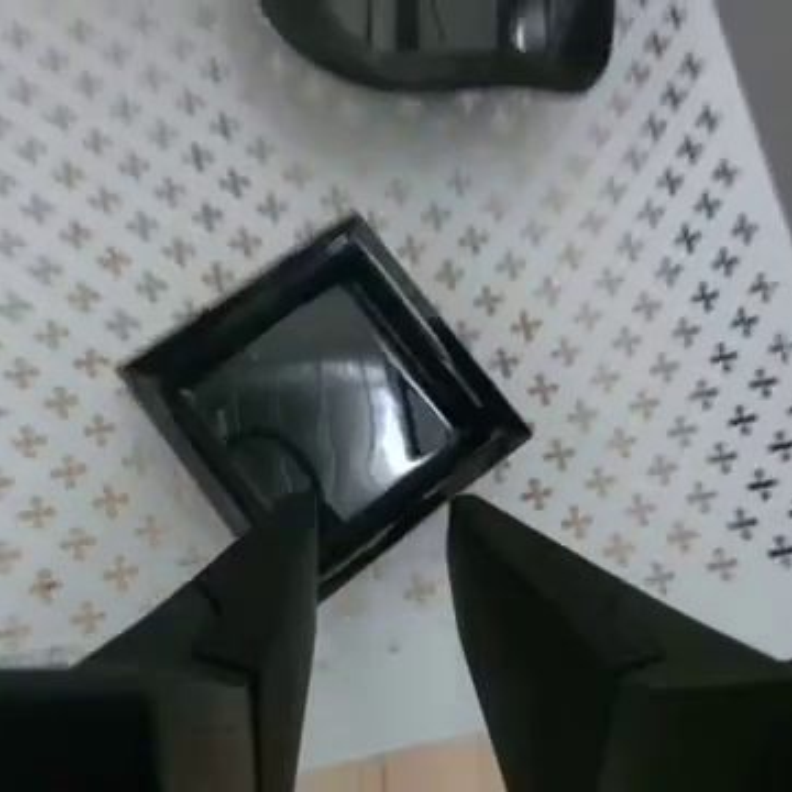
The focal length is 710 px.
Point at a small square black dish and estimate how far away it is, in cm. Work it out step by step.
Pixel: (317, 388)
Edges: (235, 292), (415, 523)
Size in pixels = sqrt((415 - 235)^2 + (523 - 292)^2) = 293 px
Physical size: about 6.3 cm
Depth = focal length * physical size / size in pixels = 710 * 6.3 / 293 = 15.3 cm
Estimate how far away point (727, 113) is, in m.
0.19
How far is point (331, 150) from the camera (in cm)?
17.8
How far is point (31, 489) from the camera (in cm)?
15.5
